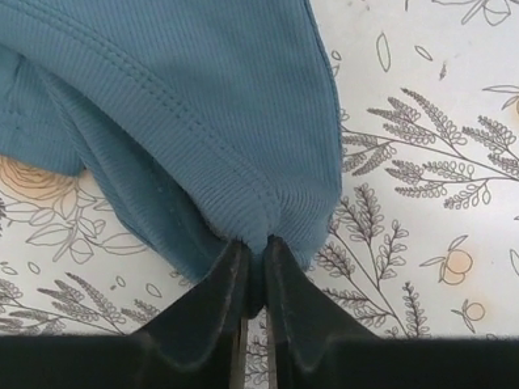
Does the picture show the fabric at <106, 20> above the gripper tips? yes
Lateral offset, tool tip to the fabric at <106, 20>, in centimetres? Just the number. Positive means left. 4.3
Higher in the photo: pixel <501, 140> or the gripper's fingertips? pixel <501, 140>
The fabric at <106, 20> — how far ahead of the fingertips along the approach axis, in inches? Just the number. 1.9
